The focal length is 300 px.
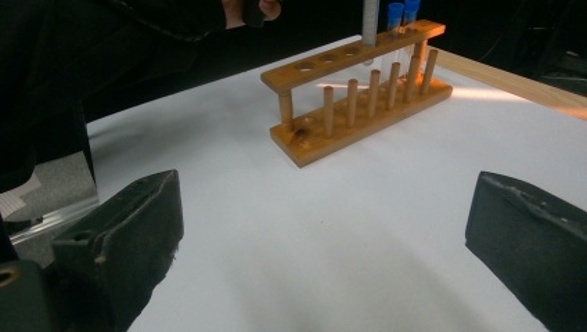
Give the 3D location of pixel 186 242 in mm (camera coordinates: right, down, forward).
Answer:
(-94, 68, 263)

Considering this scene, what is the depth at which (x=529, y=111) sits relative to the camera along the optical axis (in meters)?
0.359

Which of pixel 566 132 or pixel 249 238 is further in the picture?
pixel 566 132

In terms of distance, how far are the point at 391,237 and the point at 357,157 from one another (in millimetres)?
105

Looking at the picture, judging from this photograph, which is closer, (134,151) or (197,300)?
(197,300)

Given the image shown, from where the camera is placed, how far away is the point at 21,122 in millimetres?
289

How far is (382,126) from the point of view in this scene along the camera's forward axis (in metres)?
0.355

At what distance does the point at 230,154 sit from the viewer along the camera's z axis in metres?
0.350

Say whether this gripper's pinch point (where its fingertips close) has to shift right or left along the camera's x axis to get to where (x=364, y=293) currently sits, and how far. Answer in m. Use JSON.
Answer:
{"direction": "right", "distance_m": 0.043}

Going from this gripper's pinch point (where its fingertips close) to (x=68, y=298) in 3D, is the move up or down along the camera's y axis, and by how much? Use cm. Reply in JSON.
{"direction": "down", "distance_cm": 1.9}

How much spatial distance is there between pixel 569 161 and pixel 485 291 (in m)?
0.186

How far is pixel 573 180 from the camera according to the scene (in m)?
0.276

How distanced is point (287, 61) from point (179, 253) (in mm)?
390

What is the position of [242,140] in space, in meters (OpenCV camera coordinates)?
(-0.061, -0.031, 0.367)

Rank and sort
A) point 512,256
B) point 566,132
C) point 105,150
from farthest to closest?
point 105,150, point 566,132, point 512,256

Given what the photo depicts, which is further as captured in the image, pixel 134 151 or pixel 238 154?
pixel 134 151

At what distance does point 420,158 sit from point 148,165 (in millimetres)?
304

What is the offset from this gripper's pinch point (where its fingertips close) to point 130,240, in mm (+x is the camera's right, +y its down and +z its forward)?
(-44, 9, -48)

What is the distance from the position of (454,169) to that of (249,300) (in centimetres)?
23.0

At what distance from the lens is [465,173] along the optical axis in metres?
0.295

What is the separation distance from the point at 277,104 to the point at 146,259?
0.369 meters

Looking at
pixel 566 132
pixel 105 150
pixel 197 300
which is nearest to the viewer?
pixel 197 300

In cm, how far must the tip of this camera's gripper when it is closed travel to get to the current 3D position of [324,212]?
16.7

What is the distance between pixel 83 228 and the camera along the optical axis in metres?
0.059

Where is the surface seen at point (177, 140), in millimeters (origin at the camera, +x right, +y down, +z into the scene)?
(-145, -32, 380)

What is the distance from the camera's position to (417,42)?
1.171 feet

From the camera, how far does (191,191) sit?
1.019 ft
